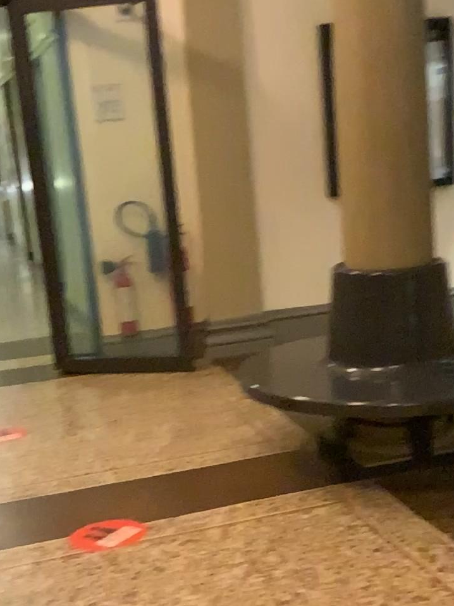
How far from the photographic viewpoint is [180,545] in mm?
3622

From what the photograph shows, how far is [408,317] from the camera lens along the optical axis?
4148 millimetres

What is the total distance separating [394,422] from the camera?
411 centimetres

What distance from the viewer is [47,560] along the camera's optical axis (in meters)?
3.61

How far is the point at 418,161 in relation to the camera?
416 centimetres

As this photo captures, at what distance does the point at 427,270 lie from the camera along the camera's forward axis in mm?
4211

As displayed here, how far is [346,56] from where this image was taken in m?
4.08

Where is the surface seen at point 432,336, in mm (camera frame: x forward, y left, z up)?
(4185, -861, -140)

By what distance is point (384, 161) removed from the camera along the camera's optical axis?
4.10m

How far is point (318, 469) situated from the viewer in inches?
167
